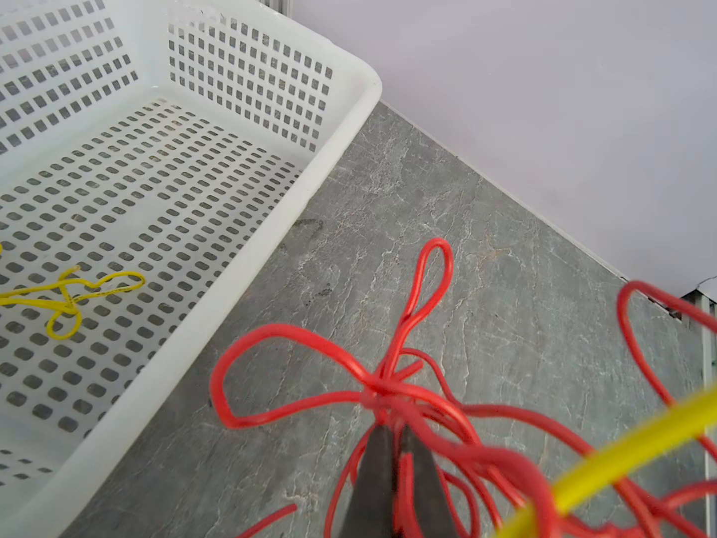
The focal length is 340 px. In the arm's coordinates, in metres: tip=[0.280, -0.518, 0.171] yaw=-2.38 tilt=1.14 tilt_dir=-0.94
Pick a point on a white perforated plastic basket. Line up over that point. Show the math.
White perforated plastic basket: pixel (344, 131)
Going straight down, the gripper lands at: (322, 497)
Offset right in the picture ≈ -0.019 m, ignoring height (the point only appears right of the landing spot because of the viewpoint)
Offset up in the picture ≈ 0.191 m
Picture right, in the arm's axes = (cos(yaw), sin(yaw)) = (cos(-2.38), sin(-2.38)) = (-0.724, -0.690)
Picture up, in the arm's axes = (-sin(yaw), cos(yaw)) = (0.690, -0.724)
Move = offset right · picture right + offset up · picture up = -0.019 · (-0.724, -0.690) + 0.191 · (0.690, -0.724) = (0.146, -0.125) m
New position = tip + move = (0.280, -0.518) + (0.146, -0.125) = (0.426, -0.643) m
Length of the move = √(0.146² + (-0.125)²) = 0.192 m
Lined up before moving (within 0.02 m)? 0.192 ≥ 0.02, so no
